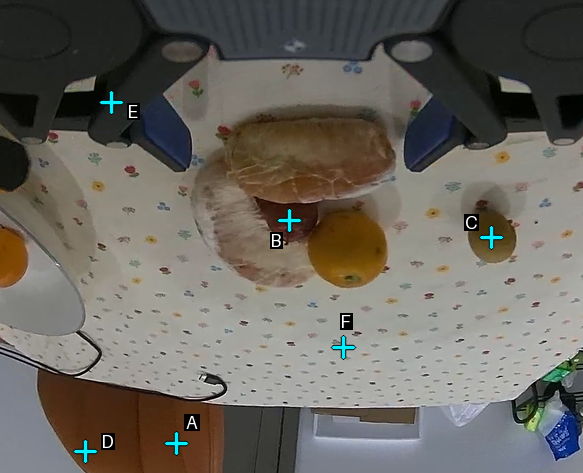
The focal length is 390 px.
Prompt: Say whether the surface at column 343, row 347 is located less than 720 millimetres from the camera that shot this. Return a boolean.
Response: True

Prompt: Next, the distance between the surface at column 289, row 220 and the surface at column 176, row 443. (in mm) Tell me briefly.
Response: 530 millimetres

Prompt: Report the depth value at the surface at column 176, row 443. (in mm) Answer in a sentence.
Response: That's 546 millimetres.

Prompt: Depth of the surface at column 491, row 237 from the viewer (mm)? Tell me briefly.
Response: Depth: 173 millimetres.

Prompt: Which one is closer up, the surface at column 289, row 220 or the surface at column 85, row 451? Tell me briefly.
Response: Looks like the surface at column 289, row 220.

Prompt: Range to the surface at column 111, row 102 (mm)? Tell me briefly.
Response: 76 millimetres.

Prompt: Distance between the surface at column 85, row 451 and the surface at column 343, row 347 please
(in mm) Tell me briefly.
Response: 635 millimetres

